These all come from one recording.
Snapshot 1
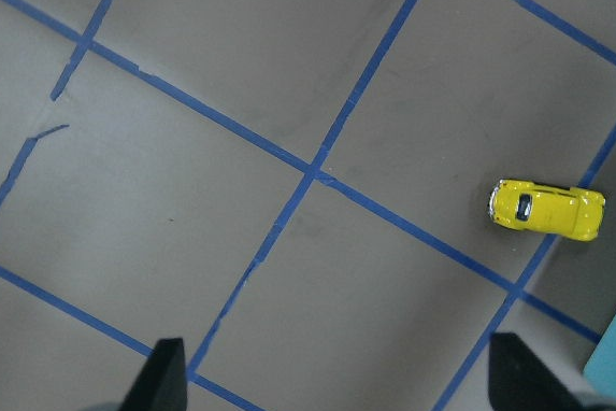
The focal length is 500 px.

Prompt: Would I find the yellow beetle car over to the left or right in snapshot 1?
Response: right

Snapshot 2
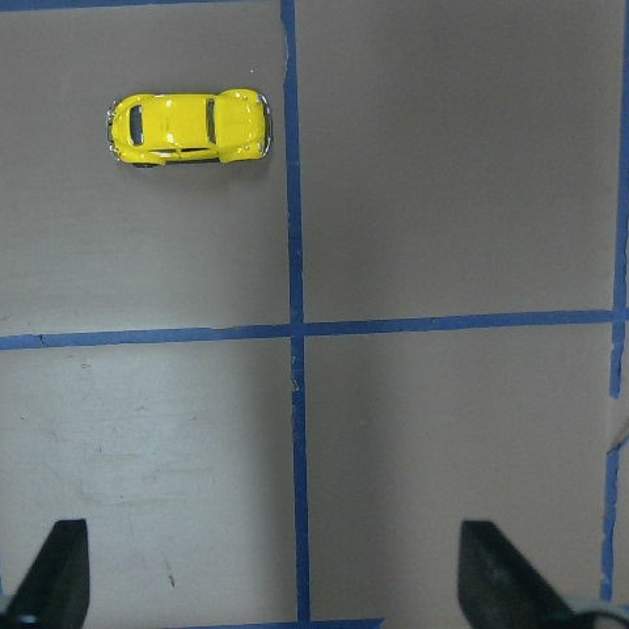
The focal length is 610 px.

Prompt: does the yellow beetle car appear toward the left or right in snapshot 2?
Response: left

